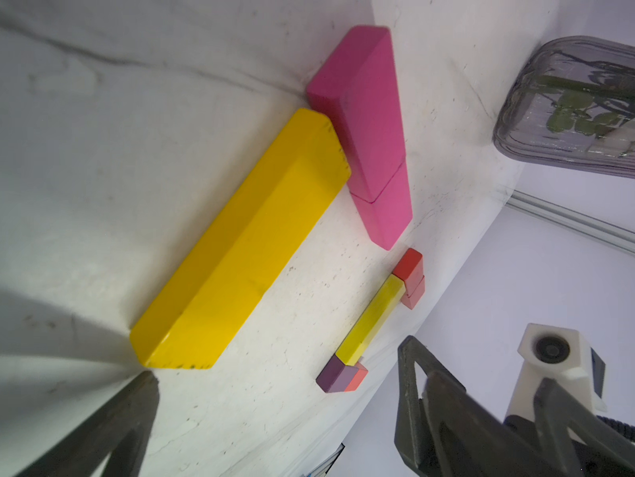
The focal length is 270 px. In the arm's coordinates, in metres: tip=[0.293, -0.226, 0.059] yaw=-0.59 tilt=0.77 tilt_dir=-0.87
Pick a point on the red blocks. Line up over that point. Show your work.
Red blocks: at (410, 277)
Going straight down, the gripper lands at: (233, 315)
Gap right in the picture ~ 0.172 m
Gap up in the picture ~ -0.087 m, after correcting for the viewing angle (in raw pixels, the point is above the landing spot)
Picture right, in the arm's axes = (cos(yaw), sin(yaw)) = (cos(-0.59), sin(-0.59)) = (0.831, -0.556)
Picture up, in the arm's axes = (-sin(yaw), cos(yaw)) = (0.556, 0.831)
Move = gap right * picture right + gap up * picture up = 0.172 * (0.831, -0.556) + (-0.087) * (0.556, 0.831) = (0.095, -0.168) m
New position = tip + move = (0.293, -0.226) + (0.095, -0.168) = (0.388, -0.394) m
Distance to move = sqrt(0.095**2 + (-0.168)**2) = 0.193 m
Lined up before the move (within 0.02 m)? 0.193 >= 0.02, so no
